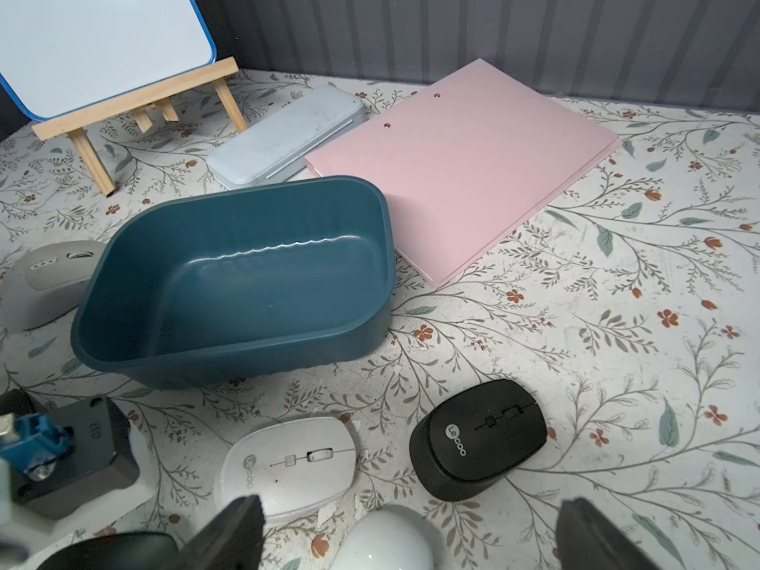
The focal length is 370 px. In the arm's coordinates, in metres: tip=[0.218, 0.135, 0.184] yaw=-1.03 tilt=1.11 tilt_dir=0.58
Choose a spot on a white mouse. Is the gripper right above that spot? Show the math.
White mouse: at (44, 285)
Going straight down, the gripper lands at: (434, 567)
Offset right in the picture ≈ -0.355 m
Offset up in the picture ≈ 0.201 m
Picture right, in the arm's axes = (cos(yaw), sin(yaw)) = (cos(-1.03), sin(-1.03)) = (0.515, -0.857)
Picture up, in the arm's axes = (-sin(yaw), cos(yaw)) = (0.857, 0.515)
Move = offset right * picture right + offset up * picture up = -0.355 * (0.515, -0.857) + 0.201 * (0.857, 0.515) = (-0.011, 0.408) m
Goal = tip + move = (0.218, 0.135) + (-0.011, 0.408) = (0.207, 0.543) m
Distance to move = sqrt((-0.011)^2 + 0.408^2) = 0.408 m
Lined up (within 0.02 m)? 0.408 >= 0.02, so no
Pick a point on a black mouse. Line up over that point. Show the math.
Black mouse: at (482, 432)
Going straight down, the gripper lands at: (434, 567)
Offset right in the picture ≈ 0.035 m
Offset up in the picture ≈ 0.070 m
Picture right, in the arm's axes = (cos(yaw), sin(yaw)) = (cos(-1.03), sin(-1.03)) = (0.515, -0.857)
Picture up, in the arm's axes = (-sin(yaw), cos(yaw)) = (0.857, 0.515)
Move = offset right * picture right + offset up * picture up = 0.035 * (0.515, -0.857) + 0.070 * (0.857, 0.515) = (0.078, 0.006) m
Goal = tip + move = (0.218, 0.135) + (0.078, 0.006) = (0.296, 0.141) m
Distance to move = sqrt(0.078^2 + 0.006^2) = 0.078 m
Lined up to begin with (within 0.02 m)? 0.078 >= 0.02, so no
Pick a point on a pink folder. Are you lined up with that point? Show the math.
Pink folder: at (475, 151)
Going straight down, the gripper lands at: (434, 567)
Offset right in the picture ≈ 0.059 m
Offset up in the picture ≈ 0.392 m
Picture right, in the arm's axes = (cos(yaw), sin(yaw)) = (cos(-1.03), sin(-1.03)) = (0.515, -0.857)
Picture up, in the arm's axes = (-sin(yaw), cos(yaw)) = (0.857, 0.515)
Move = offset right * picture right + offset up * picture up = 0.059 * (0.515, -0.857) + 0.392 * (0.857, 0.515) = (0.366, 0.151) m
Goal = tip + move = (0.218, 0.135) + (0.366, 0.151) = (0.584, 0.286) m
Distance to move = sqrt(0.366^2 + 0.151^2) = 0.396 m
Lined up (within 0.02 m)? 0.396 >= 0.02, so no
